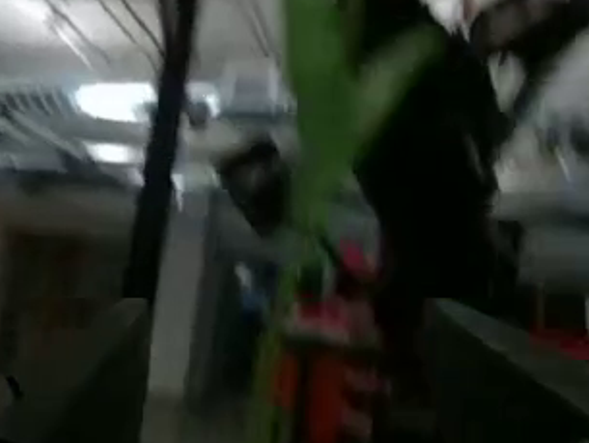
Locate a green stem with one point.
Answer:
(308, 80)

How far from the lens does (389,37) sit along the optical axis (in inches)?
10.26

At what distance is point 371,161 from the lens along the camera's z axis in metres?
0.296

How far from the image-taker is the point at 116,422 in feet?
0.270

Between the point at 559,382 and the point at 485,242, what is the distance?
263mm

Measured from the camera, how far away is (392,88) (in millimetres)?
260

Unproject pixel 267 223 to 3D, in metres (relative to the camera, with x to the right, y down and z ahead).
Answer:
(-0.013, 0.001, 0.280)

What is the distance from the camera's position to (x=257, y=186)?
0.297 m

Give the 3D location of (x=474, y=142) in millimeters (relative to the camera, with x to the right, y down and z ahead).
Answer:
(81, -36, 298)

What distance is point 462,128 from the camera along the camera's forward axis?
0.962ft

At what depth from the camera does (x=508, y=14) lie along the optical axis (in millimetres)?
322

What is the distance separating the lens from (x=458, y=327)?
0.313 feet
